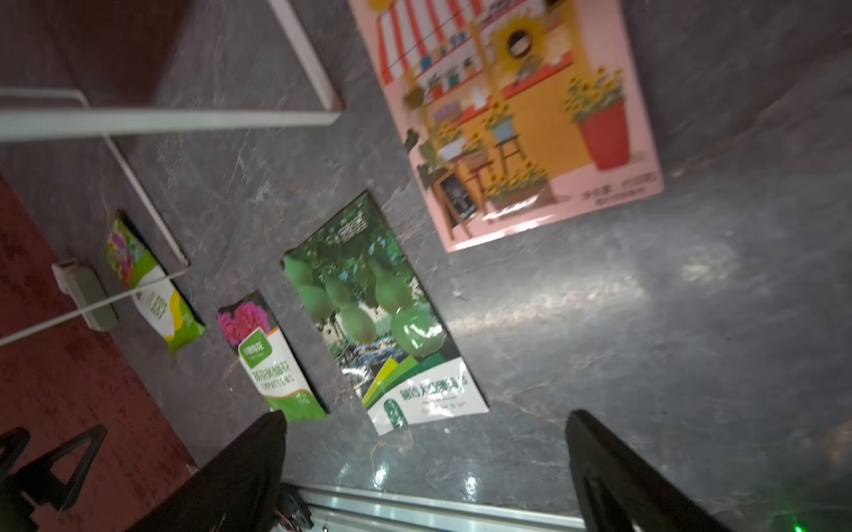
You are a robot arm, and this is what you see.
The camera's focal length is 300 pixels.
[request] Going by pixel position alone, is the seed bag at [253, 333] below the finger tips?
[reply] no
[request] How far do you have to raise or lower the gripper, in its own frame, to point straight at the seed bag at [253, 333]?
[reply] down by 125 mm
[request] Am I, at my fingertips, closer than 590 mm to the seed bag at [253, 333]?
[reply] yes
